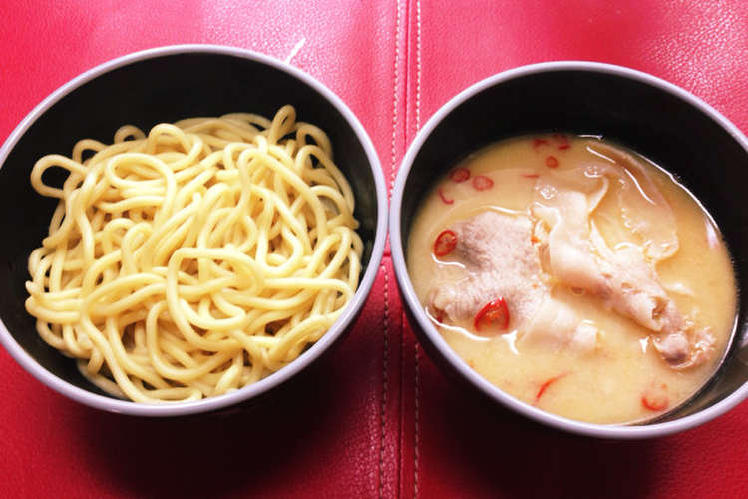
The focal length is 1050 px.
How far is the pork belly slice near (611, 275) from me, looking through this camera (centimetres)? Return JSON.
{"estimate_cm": 45.5}
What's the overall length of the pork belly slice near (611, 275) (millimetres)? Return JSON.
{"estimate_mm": 100}
